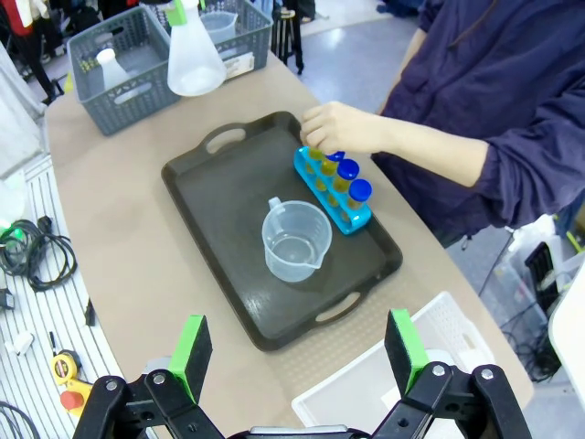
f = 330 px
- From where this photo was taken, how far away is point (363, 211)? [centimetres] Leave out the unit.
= 53.3
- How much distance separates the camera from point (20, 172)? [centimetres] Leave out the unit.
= 72.8
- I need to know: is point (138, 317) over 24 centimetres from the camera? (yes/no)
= yes
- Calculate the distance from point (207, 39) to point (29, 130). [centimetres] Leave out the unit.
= 189.0
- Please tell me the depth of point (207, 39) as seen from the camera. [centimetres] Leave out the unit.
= 37.7
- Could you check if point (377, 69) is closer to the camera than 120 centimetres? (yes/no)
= no
